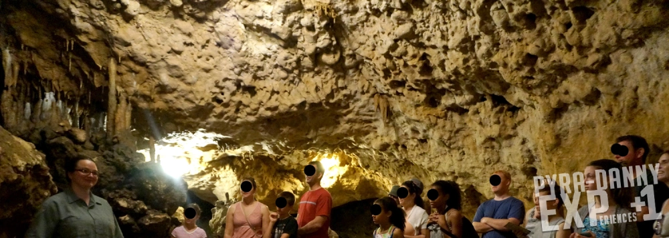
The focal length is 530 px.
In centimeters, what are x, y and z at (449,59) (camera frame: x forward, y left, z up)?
(539, -116, 61)

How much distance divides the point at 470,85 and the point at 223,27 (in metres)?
3.02

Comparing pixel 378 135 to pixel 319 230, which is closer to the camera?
pixel 319 230

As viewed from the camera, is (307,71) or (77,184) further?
(307,71)

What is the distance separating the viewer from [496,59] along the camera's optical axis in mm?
4922

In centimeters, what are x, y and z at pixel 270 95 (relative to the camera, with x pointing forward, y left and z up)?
(676, 81, 29)

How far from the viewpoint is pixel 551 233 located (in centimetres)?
331

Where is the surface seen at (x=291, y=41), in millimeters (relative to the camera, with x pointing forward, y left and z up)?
(6484, 525, 948)

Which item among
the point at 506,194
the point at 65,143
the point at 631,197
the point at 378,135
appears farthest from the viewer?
the point at 378,135

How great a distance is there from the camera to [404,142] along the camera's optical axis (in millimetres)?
6914

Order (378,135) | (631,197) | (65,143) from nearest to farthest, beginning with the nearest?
(631,197)
(65,143)
(378,135)

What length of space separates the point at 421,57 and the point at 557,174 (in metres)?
1.88

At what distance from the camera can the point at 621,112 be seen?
13.8 ft

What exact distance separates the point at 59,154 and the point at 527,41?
494 cm

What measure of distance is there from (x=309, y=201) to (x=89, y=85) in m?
3.85

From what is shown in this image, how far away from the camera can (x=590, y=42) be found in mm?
4148

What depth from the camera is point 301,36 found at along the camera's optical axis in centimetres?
639

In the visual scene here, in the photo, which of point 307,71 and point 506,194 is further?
point 307,71

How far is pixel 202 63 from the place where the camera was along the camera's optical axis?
6516mm

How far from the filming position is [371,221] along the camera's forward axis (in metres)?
10.1

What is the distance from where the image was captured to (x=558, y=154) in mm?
4699

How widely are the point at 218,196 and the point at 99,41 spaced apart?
144 inches

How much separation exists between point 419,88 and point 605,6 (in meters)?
2.42
